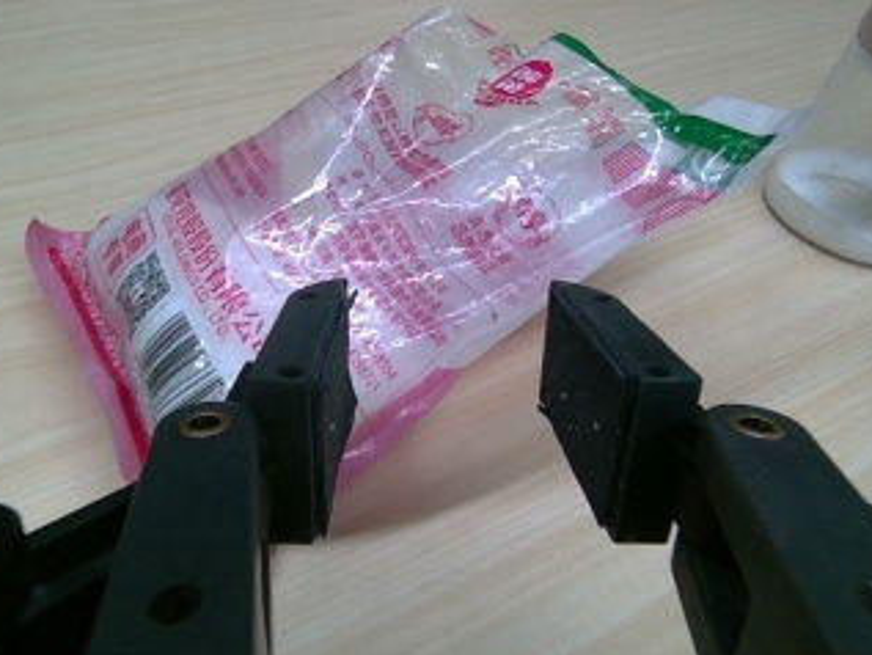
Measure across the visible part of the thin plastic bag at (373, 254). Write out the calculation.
Physical size: about 20.2 cm
Endpoints: (99, 398), (665, 103)
Apparent size = sqrt((665 - 99)^2 + (398 - 103)^2) = 638 px
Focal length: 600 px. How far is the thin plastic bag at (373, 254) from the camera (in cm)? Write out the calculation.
Distance from the camera = focal length * physical size / apparent size = 600 * 20.2 / 638 = 19.0 cm
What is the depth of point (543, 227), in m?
0.173
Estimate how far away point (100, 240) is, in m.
0.199
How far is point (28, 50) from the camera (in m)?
0.334
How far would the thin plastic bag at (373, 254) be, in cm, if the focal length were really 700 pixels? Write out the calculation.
Distance from the camera = focal length * physical size / apparent size = 700 * 20.2 / 638 = 22.2 cm
